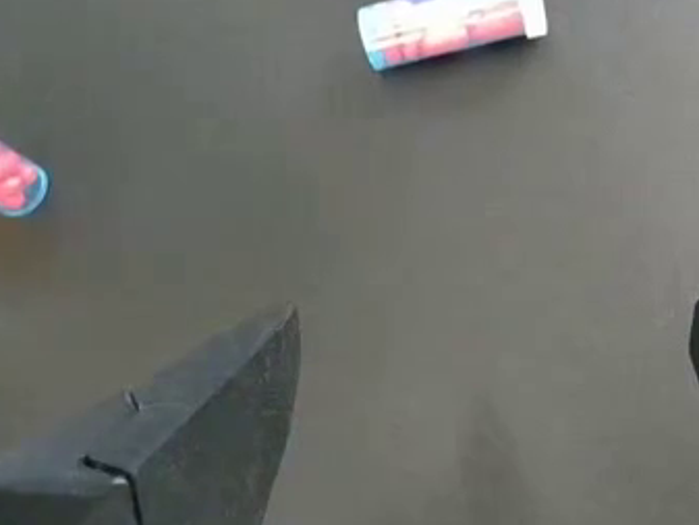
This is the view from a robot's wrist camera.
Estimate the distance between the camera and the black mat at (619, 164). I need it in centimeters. 20.6 cm
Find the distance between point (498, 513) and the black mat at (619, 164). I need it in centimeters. 11.2 cm
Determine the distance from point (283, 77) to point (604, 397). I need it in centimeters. 16.2 cm
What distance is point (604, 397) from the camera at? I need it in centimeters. 18.6 cm
